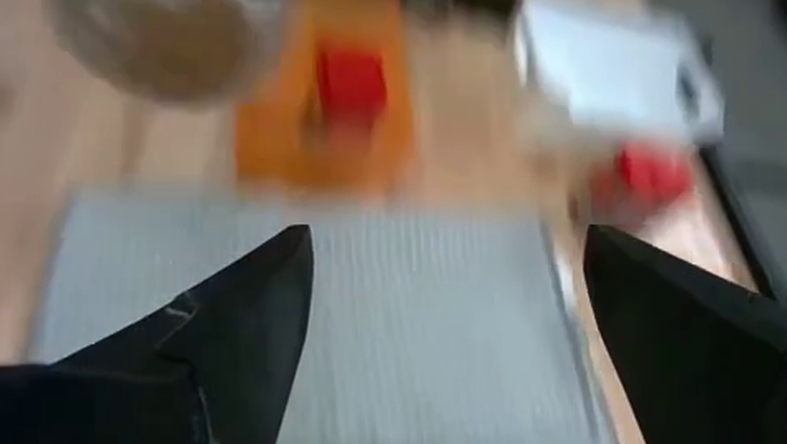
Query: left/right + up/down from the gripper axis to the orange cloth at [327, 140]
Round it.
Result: Left by 7 cm / down by 6 cm.
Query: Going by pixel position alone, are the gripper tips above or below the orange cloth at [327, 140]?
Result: Below.
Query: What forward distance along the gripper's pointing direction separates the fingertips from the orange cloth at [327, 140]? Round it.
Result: ~25 cm.
